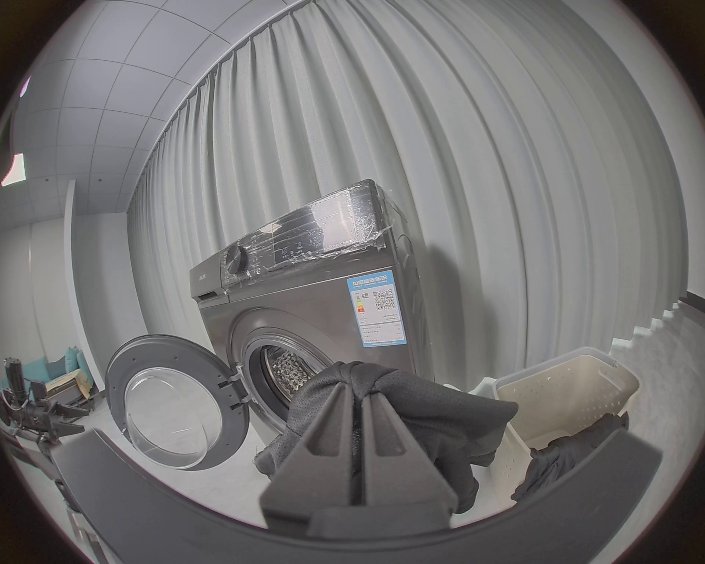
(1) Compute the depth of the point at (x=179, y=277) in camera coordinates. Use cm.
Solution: 140.3 centimeters
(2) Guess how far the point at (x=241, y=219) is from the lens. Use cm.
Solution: 102.3 centimeters
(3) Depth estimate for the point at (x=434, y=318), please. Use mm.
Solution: 779 millimeters
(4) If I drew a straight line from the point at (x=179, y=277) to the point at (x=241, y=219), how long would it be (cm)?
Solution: 107.9 centimeters
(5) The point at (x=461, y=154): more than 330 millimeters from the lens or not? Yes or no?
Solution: yes
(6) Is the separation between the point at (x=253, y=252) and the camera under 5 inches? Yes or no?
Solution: no
